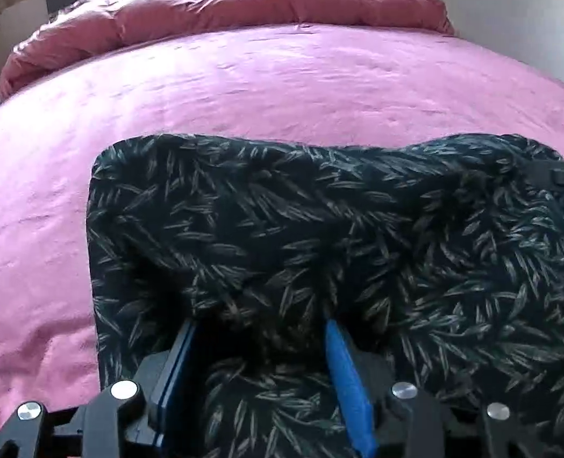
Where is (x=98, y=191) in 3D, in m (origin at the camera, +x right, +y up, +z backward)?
(-0.078, 0.017, -0.125)

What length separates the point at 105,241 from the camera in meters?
0.119

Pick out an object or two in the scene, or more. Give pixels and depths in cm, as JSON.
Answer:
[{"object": "pink bed sheet", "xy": [205, 92], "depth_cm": 34.1}, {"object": "rumpled dark pink duvet", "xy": [259, 0], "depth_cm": 84.8}, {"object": "pants", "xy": [367, 254], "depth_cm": 11.2}]

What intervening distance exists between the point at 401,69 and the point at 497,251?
445 mm

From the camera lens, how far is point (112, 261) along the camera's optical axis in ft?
0.380

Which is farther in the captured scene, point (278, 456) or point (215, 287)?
point (215, 287)

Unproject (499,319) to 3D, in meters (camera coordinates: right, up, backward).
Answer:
(0.070, -0.027, -0.087)

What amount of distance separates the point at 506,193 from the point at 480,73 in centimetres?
55.5

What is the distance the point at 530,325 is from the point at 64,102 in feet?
1.838

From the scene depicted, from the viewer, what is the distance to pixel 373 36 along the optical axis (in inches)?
28.20

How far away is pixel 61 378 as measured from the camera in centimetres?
11.1

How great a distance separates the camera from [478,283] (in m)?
0.100

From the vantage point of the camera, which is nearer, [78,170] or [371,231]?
[371,231]

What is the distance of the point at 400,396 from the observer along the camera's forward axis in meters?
0.069

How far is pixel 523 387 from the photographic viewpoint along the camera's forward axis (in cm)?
7.0

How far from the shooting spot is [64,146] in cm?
26.6

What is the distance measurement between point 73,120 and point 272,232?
0.346 metres

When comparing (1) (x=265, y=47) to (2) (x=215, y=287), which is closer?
(2) (x=215, y=287)
